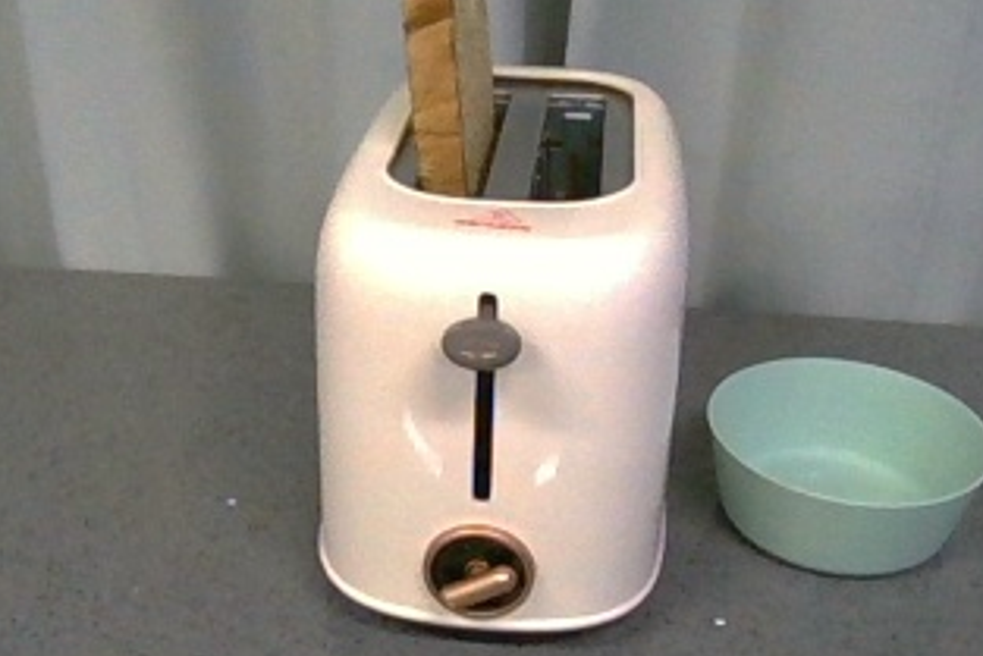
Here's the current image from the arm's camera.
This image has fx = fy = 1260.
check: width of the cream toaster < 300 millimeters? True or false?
true
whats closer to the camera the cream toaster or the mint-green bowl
the cream toaster
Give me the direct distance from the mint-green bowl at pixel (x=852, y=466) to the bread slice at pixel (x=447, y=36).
approx. 288 millimeters
